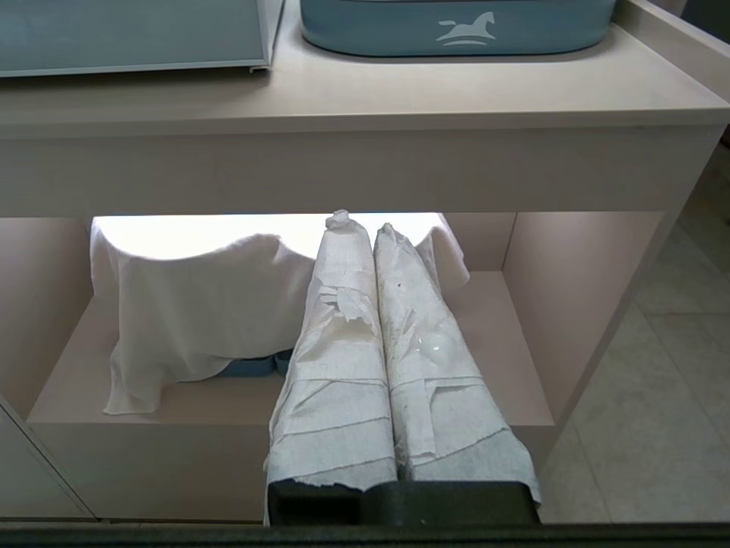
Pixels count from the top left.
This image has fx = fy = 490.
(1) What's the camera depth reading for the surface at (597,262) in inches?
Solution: 24.7 in
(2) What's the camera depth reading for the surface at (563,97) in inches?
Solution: 16.9 in
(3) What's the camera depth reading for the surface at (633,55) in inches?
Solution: 19.7 in
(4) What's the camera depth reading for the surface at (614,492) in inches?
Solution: 43.6 in
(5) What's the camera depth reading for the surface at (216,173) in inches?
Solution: 17.4 in
